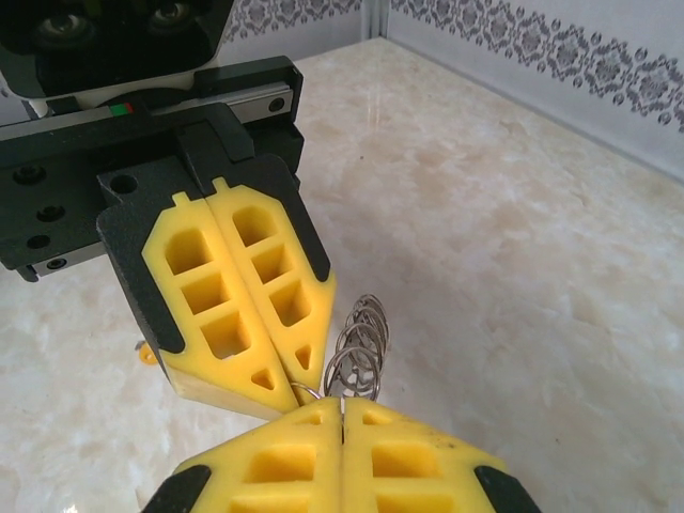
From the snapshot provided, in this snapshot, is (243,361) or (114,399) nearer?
(243,361)

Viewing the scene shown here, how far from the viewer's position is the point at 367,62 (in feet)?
2.358

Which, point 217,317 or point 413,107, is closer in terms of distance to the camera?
point 217,317

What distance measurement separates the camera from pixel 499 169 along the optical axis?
50.9 cm

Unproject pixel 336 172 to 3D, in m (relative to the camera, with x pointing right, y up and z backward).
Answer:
(-0.007, 0.107, -0.508)

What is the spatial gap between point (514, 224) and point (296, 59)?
560 mm

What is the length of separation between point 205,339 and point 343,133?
501 millimetres

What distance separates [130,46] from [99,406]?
1.015 feet

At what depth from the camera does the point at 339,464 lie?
0.064 m

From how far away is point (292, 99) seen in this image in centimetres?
14.8

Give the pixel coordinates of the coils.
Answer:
(361, 337)

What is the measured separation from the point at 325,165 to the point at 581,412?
369 mm

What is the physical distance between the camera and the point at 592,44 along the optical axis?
53.6cm

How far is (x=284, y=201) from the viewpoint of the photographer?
119 millimetres

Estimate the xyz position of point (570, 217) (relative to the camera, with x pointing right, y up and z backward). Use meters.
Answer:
(0.246, 0.047, -0.450)

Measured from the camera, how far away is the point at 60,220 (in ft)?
0.384

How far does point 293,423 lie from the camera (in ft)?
0.254

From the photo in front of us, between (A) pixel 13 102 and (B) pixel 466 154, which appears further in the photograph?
(A) pixel 13 102
